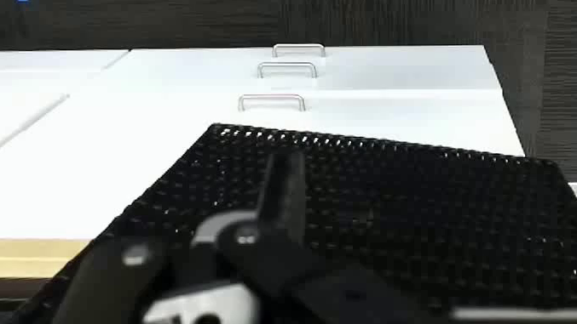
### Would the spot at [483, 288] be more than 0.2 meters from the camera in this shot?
yes

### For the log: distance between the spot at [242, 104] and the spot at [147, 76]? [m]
The actual distance between the spot at [242, 104] and the spot at [147, 76] is close to 0.301 meters.

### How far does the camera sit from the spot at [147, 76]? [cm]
From the viewpoint of this photo, the spot at [147, 76] is 126.8 centimeters away.

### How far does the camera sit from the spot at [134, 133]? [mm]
The distance between the lens and the spot at [134, 133] is 1003 millimeters.

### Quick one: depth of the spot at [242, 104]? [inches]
Measured from the camera, the spot at [242, 104] is 41.6 inches away.

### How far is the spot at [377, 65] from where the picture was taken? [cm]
The spot at [377, 65] lies at roughly 123.4 centimeters from the camera.

